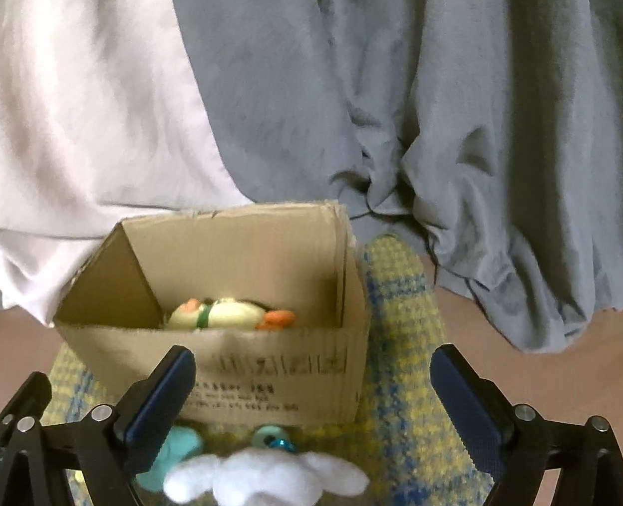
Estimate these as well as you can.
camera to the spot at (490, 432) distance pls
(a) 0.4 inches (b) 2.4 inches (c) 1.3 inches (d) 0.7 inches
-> b
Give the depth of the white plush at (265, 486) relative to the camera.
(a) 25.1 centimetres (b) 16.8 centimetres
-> b
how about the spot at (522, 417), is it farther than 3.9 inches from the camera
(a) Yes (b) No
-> b
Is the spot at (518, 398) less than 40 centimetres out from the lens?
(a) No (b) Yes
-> b
